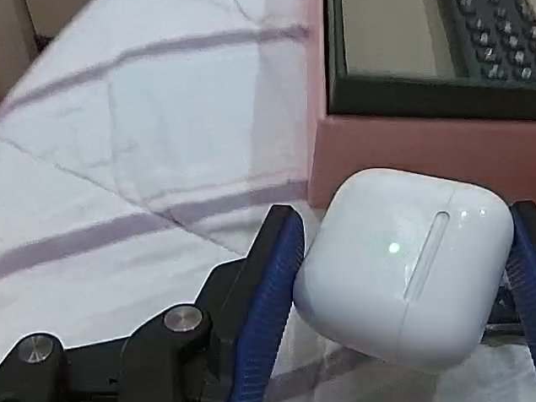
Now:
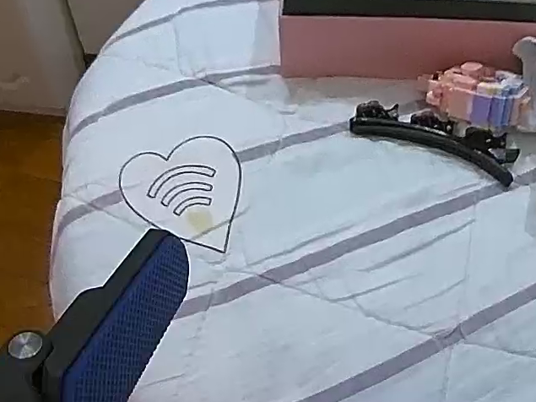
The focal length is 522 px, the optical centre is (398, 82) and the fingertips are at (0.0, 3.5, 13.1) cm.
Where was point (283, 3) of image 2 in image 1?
[321, 76]
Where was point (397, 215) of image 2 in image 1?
out of view
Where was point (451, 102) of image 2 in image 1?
out of view
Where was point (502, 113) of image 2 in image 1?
out of view
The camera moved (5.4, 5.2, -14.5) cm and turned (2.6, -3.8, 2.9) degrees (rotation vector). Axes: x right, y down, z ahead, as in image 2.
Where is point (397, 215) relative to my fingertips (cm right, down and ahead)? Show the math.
In image 1: out of view, so can't triangulate
Depth by eye ≈ 24.8 cm
Right of the camera ≈ 0.0 cm
Down from the camera ≈ 6.5 cm
From the fingertips = (right, down, depth) - fingertips = (0.0, 6.5, 24.8) - (0.0, 3.5, 13.1) = (0.0, 3.0, 11.7) cm
Would the fingertips close on that exact spot? no
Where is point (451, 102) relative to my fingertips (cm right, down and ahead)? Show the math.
In image 1: out of view, so can't triangulate
Depth by eye ≈ 27.6 cm
Right of the camera = (x - centre x) × depth / focal length = (451 - 398) × 27.6 / 522 = 2.8 cm
Down from the camera = (y - centre y) × depth / focal length = (102 - 82) × 27.6 / 522 = 1.1 cm
From the fingertips = (right, down, depth) - fingertips = (2.8, 1.1, 27.6) - (0.0, 3.5, 13.1) = (2.8, -2.4, 14.5) cm
Would the fingertips close on that exact spot? no
